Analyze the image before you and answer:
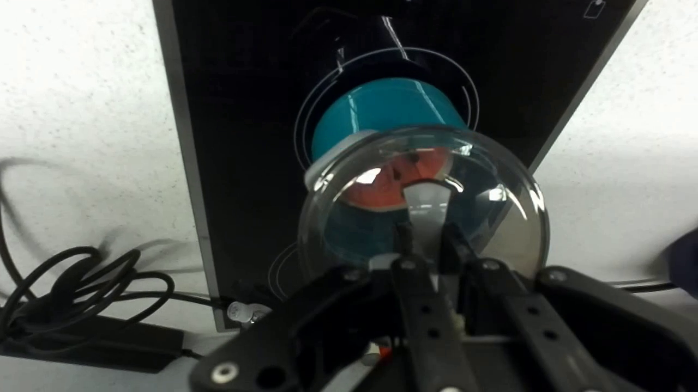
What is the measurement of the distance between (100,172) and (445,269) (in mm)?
268

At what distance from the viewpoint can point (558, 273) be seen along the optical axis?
0.392ft

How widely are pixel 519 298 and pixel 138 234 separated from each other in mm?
343

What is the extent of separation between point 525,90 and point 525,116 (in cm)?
2.6

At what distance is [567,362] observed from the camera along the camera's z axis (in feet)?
0.253

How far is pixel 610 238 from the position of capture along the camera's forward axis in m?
0.486

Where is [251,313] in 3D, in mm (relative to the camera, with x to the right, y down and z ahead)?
(-112, 131, 452)

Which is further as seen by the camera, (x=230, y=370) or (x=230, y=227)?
(x=230, y=227)

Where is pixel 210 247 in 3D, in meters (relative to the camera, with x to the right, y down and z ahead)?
(-0.133, 0.048, 0.380)

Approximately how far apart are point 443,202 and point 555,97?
0.675 ft

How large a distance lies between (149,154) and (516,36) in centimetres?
26.8

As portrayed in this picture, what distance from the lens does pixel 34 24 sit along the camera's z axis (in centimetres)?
21.6

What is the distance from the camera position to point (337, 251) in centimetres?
18.0

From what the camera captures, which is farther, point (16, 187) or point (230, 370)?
point (16, 187)

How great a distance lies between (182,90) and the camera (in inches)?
10.05

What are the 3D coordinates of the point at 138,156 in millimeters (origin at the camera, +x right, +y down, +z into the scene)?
(-155, -30, 292)

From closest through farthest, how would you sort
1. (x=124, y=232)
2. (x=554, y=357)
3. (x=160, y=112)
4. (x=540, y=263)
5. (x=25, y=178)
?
1. (x=554, y=357)
2. (x=540, y=263)
3. (x=160, y=112)
4. (x=25, y=178)
5. (x=124, y=232)

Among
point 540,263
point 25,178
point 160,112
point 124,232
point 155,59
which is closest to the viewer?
point 540,263

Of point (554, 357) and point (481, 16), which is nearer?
point (554, 357)

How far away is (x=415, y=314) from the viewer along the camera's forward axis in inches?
3.74

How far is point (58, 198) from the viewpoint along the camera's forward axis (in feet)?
1.013

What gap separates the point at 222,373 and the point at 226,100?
0.215 m

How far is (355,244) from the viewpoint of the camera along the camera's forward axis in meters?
0.178
